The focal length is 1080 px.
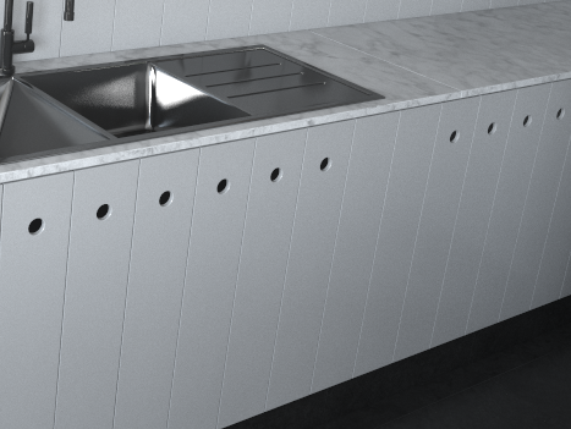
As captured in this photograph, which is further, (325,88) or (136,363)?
(325,88)

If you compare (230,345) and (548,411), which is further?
(548,411)

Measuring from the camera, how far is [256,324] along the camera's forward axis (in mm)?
2579

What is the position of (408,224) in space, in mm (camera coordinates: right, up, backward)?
(312, -21, -2837)

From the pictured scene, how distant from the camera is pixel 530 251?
330 cm

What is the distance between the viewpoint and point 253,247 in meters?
2.46

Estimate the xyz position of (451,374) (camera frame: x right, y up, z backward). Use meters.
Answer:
(0.47, -0.45, -3.26)

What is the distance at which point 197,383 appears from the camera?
2.52m

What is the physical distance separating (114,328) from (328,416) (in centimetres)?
87

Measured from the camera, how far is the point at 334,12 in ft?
10.4

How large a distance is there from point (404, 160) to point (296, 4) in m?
0.63

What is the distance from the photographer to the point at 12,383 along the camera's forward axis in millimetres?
2138

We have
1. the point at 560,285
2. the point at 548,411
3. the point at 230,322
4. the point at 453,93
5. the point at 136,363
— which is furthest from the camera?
the point at 560,285

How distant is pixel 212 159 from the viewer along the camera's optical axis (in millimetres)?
2263

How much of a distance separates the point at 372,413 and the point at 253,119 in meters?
1.03

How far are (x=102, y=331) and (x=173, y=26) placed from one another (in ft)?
2.99

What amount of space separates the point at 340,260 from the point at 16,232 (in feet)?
3.13

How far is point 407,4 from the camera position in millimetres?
3387

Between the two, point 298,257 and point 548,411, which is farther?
point 548,411

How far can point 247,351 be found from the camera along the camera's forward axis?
102 inches

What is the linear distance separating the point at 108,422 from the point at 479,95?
1243 millimetres

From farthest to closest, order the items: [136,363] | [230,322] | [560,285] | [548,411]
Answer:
[560,285], [548,411], [230,322], [136,363]

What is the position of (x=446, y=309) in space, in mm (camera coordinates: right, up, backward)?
(442, -258, -3118)
